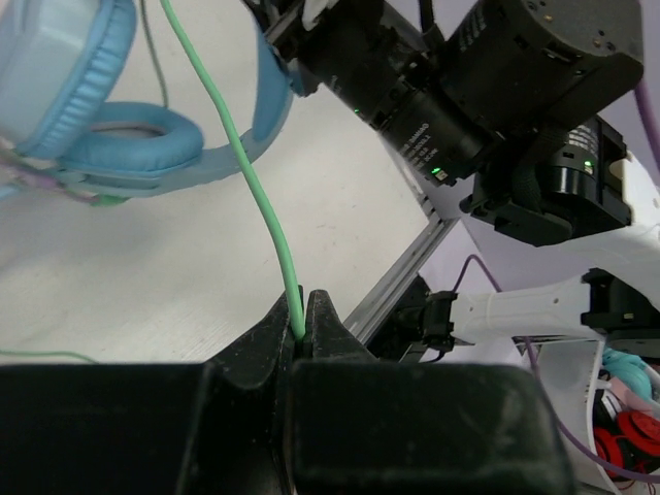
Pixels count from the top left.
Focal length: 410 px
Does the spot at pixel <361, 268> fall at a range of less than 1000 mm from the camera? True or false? true
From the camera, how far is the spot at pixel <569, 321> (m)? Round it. 0.45 m
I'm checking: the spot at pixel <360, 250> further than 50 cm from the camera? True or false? true
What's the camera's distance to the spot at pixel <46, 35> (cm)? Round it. 22 cm
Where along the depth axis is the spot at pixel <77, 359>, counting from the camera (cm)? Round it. 43 cm
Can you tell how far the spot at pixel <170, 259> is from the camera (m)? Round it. 0.51 m
